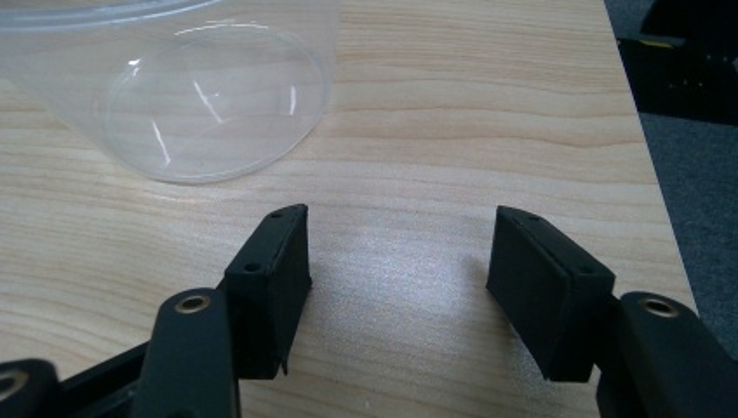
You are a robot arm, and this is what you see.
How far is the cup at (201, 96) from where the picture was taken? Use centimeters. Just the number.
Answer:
14.8
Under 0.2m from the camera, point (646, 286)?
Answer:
yep
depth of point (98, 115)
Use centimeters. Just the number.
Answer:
14.2
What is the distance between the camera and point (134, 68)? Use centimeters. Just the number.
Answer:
15.6
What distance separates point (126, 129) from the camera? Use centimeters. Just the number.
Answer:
13.8
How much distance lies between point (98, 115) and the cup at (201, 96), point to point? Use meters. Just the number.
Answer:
0.038
